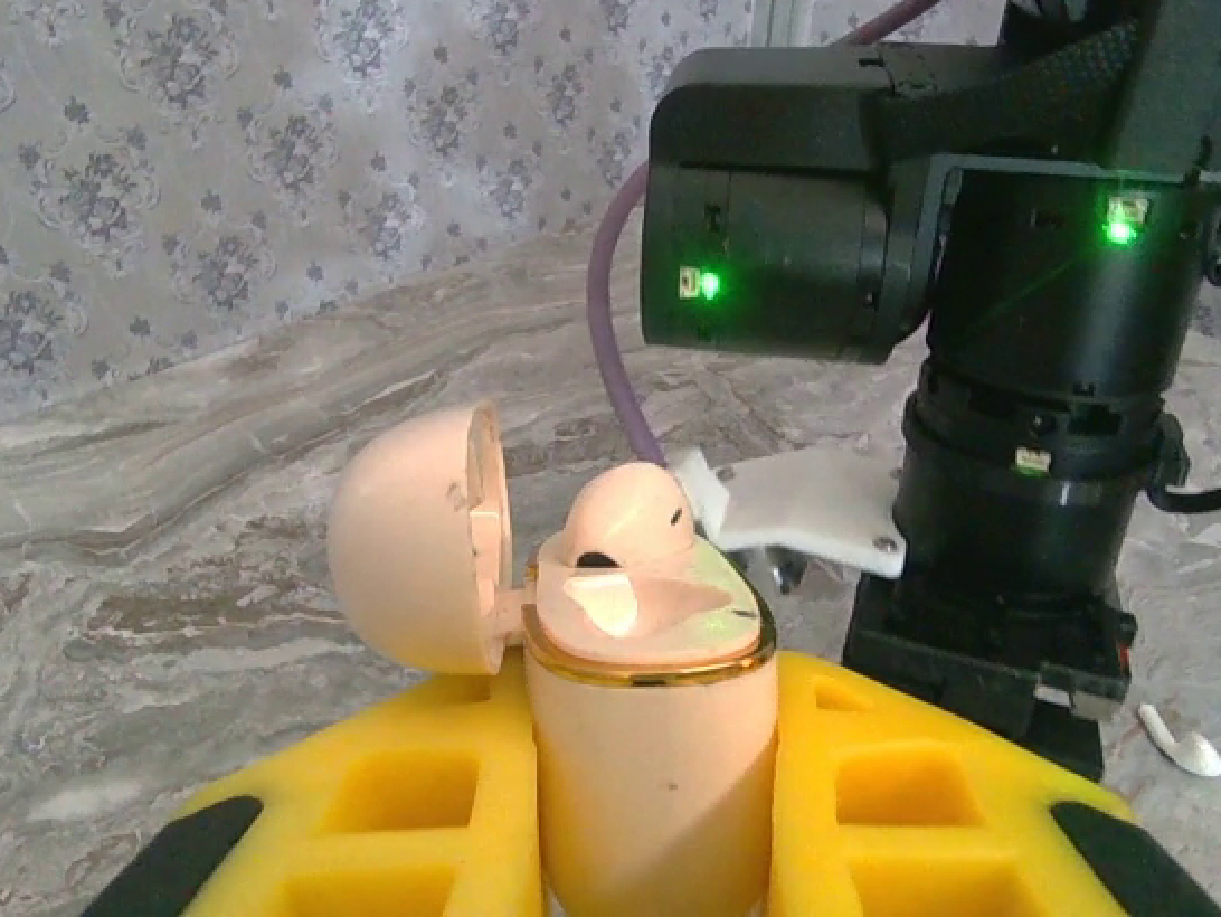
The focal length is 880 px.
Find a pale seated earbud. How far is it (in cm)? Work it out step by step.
Position in the image: (631, 520)
Opposite edges: (566, 518), (692, 518)
Apparent size = 692 - 566 = 126 px
Actual size ≈ 1.1 cm
Depth = focal length × actual size / apparent size = 880 × 1.1 / 126 = 7.7 cm
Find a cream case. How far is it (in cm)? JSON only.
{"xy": [645, 636], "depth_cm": 6.5}
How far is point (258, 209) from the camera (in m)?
0.545
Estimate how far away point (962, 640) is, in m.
0.198
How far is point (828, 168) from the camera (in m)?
0.180
